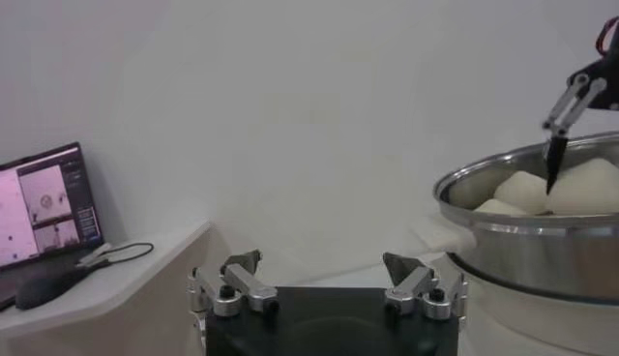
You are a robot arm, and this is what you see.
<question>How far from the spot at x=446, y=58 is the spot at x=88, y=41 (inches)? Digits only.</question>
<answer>30.8</answer>
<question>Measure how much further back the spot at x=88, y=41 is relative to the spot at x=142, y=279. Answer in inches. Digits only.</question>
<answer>8.9</answer>
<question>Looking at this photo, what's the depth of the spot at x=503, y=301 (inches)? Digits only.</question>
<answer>12.2</answer>
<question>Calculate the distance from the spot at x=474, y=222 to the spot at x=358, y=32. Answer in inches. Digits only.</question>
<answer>19.1</answer>
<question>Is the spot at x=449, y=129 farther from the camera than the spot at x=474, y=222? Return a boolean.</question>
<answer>True</answer>
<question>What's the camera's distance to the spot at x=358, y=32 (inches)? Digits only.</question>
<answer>25.5</answer>
